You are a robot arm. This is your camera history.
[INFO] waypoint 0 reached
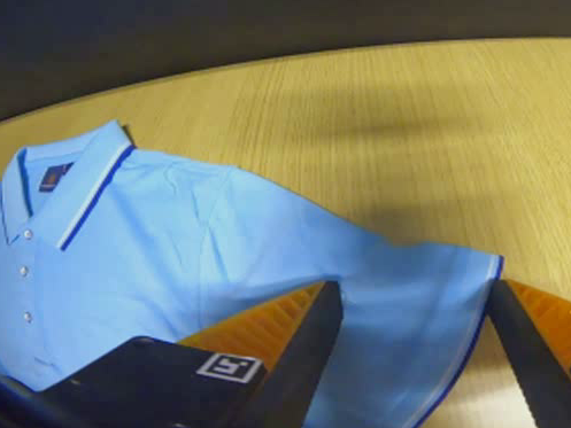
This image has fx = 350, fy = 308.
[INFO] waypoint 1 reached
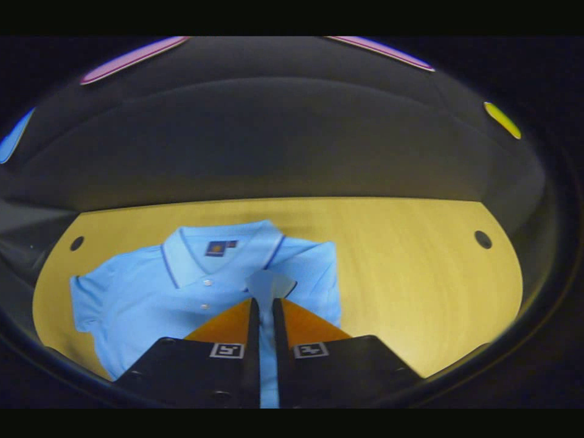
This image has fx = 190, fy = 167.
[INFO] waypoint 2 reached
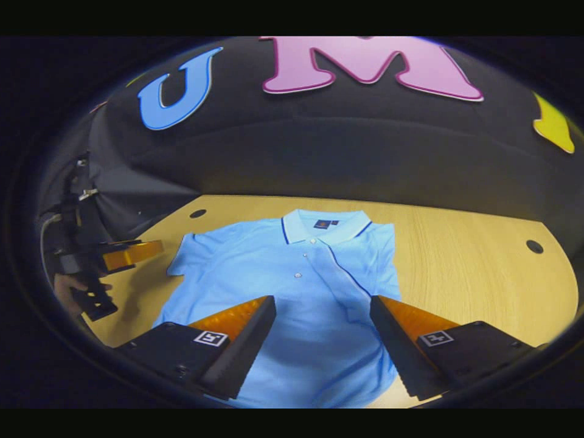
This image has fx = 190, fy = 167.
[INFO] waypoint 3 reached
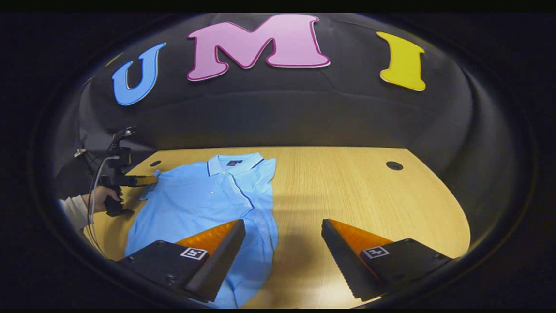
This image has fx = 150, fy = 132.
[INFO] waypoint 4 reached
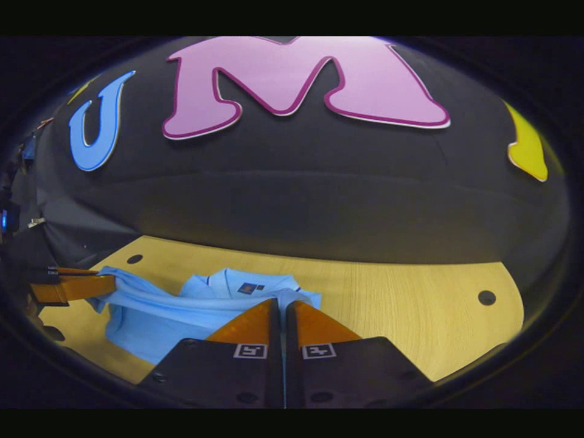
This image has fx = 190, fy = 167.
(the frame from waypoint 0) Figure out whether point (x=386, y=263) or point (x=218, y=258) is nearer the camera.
point (x=386, y=263)

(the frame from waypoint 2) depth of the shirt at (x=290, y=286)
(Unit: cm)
approximately 25.1 centimetres

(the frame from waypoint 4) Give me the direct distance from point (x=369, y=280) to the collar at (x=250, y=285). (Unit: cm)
approximately 23.9 centimetres

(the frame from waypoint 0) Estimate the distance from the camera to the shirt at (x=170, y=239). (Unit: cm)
approximately 20.7 centimetres

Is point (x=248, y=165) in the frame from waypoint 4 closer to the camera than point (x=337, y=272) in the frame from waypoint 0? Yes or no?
no

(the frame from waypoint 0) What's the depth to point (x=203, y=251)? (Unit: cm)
approximately 19.6 centimetres

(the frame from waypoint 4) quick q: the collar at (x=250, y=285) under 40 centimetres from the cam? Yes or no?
yes

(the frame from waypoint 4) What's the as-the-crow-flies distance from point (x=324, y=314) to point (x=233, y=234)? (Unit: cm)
approximately 31.6 centimetres

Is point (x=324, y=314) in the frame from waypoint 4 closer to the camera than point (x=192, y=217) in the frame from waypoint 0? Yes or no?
yes

